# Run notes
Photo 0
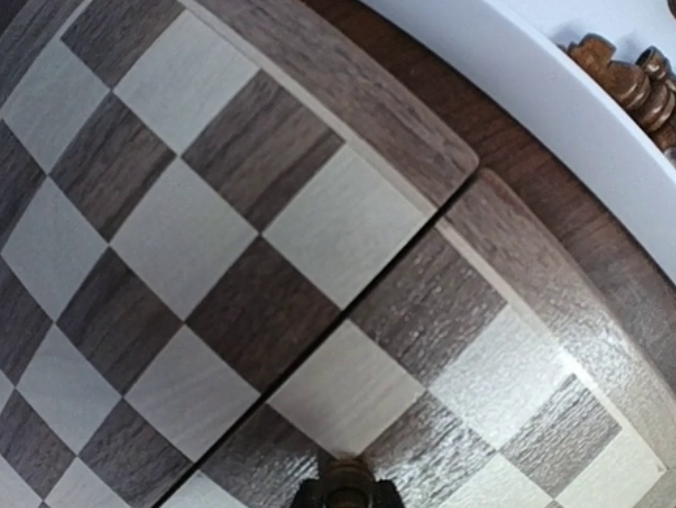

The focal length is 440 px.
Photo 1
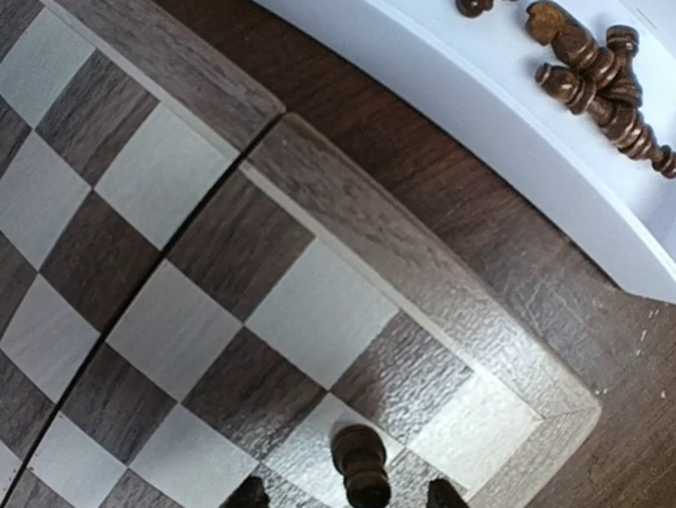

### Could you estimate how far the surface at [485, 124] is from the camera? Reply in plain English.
I'd say 118 millimetres.

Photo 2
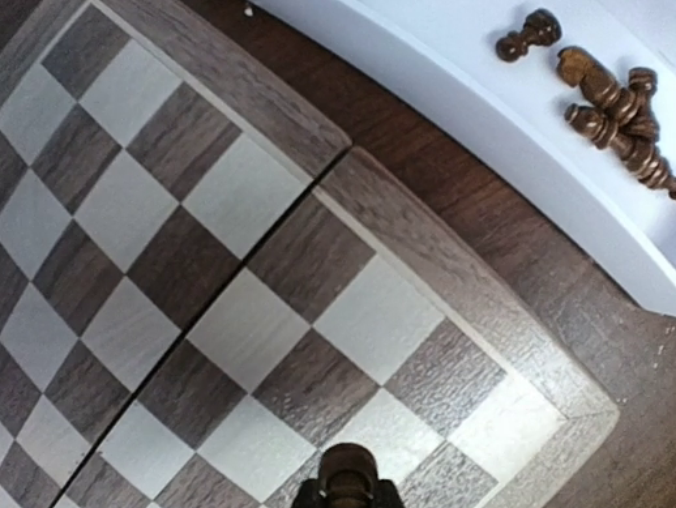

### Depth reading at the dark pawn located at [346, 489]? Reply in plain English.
I'd say 89 millimetres.

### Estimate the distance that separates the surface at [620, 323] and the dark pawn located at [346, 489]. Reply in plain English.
Around 142 millimetres.

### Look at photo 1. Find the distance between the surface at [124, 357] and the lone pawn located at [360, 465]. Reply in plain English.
They're about 72 millimetres apart.

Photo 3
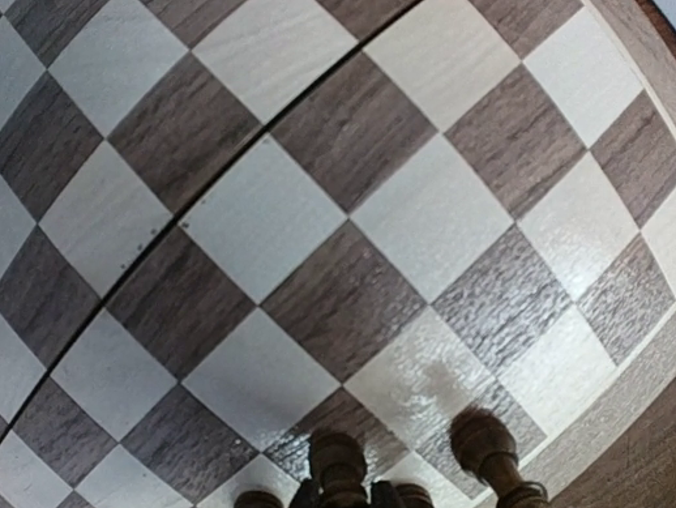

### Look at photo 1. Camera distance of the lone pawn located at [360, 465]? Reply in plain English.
Roughly 103 millimetres.

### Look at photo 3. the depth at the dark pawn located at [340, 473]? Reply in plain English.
It's 98 millimetres away.

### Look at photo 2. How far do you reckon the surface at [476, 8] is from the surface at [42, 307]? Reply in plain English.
That's roughly 205 millimetres.

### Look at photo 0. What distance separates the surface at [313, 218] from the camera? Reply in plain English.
It's about 106 millimetres away.

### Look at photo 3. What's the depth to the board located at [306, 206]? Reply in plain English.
It's about 103 millimetres away.

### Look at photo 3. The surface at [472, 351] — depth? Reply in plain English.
111 millimetres from the camera.

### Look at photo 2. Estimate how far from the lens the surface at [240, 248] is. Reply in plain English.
The camera is 136 millimetres from the surface at [240, 248].

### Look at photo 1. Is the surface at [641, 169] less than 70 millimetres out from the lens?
no

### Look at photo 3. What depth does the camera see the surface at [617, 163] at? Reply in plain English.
It's roughly 106 millimetres from the lens.

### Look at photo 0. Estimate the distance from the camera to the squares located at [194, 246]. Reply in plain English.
About 107 millimetres from the camera.

